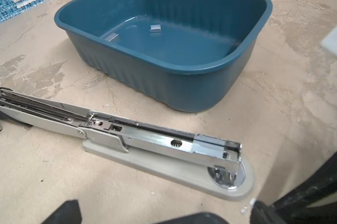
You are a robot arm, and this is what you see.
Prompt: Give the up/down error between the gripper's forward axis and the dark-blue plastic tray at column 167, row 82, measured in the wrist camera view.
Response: up: 0.9 in

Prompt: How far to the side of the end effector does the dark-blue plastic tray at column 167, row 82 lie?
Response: right: 0.2 in

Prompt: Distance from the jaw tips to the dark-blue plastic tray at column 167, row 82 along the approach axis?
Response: 4.0 in

